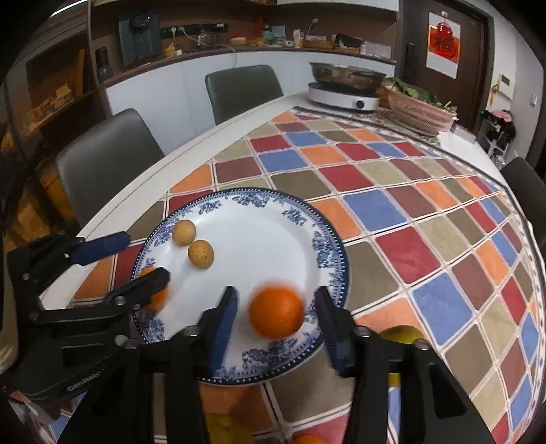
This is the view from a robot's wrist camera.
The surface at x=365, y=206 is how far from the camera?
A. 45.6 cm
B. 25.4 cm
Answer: B
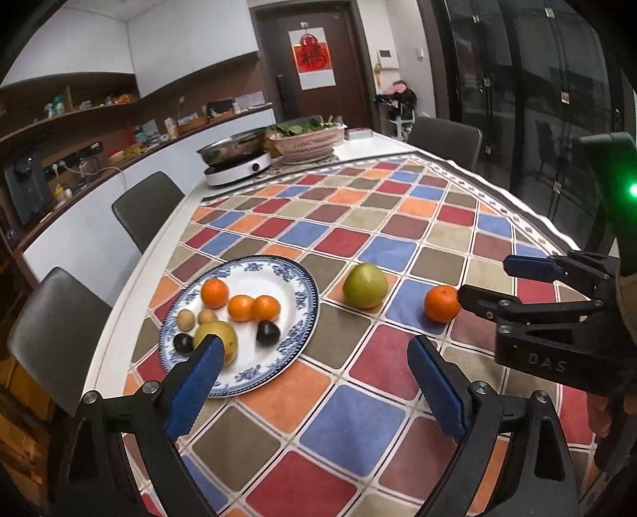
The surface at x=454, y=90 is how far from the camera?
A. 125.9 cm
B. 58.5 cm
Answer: A
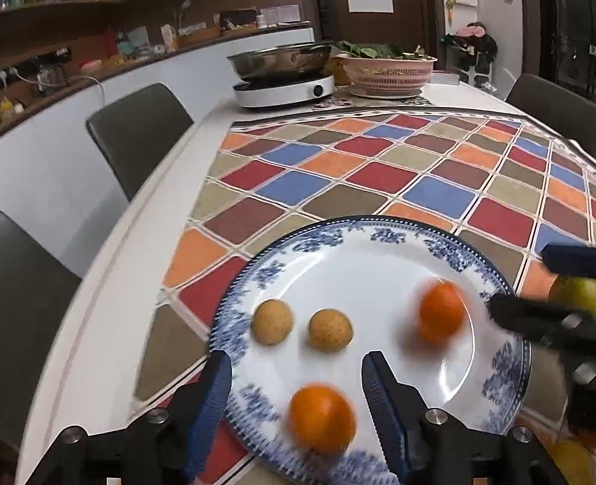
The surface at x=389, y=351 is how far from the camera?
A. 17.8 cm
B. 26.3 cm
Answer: A
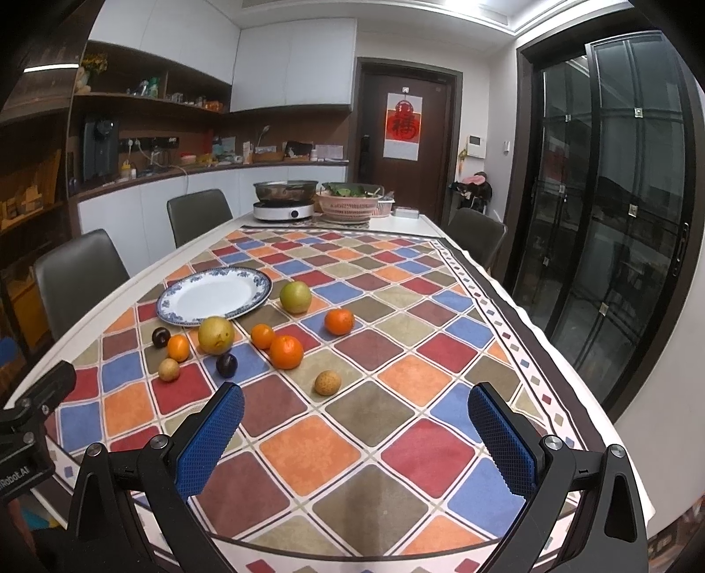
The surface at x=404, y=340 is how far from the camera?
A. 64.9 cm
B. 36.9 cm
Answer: B
